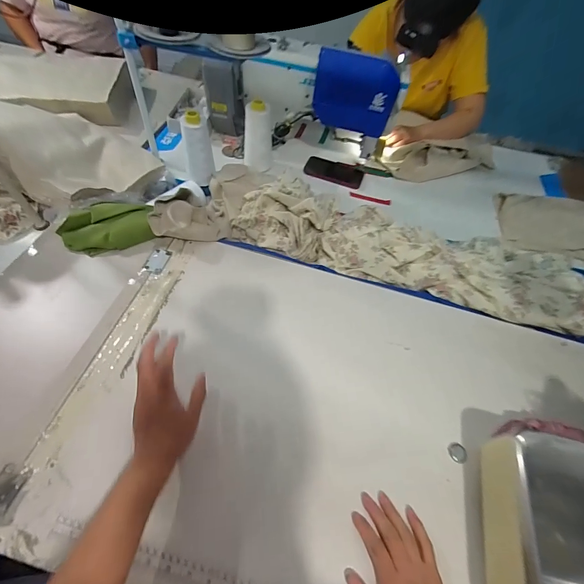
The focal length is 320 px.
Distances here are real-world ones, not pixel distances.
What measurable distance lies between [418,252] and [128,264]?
1.964 ft

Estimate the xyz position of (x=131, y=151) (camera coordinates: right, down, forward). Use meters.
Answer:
(-0.416, -0.364, 0.828)

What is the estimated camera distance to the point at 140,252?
2.113 feet

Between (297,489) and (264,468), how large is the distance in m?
0.05

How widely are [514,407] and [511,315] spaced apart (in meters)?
0.17

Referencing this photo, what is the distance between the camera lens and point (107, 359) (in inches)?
20.44

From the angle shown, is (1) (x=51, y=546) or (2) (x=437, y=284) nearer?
(1) (x=51, y=546)

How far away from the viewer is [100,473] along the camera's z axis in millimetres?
439

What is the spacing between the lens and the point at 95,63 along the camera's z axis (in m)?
1.03

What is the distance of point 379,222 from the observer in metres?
0.81

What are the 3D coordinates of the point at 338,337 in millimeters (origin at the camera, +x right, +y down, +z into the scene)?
(85, 83, 589)

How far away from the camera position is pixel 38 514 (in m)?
0.41

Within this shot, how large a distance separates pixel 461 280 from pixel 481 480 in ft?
1.22

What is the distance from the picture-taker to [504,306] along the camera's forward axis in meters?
0.62

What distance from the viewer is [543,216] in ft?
2.82

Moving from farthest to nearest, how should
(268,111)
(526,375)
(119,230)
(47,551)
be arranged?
(268,111) → (119,230) → (526,375) → (47,551)

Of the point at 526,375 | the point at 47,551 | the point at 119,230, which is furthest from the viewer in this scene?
the point at 119,230

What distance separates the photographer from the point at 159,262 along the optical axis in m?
0.63

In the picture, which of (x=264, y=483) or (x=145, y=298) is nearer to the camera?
(x=264, y=483)

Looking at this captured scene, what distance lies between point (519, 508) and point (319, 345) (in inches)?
13.26

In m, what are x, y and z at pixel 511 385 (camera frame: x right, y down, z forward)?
(0.380, 0.162, 0.552)

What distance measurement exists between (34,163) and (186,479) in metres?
0.74
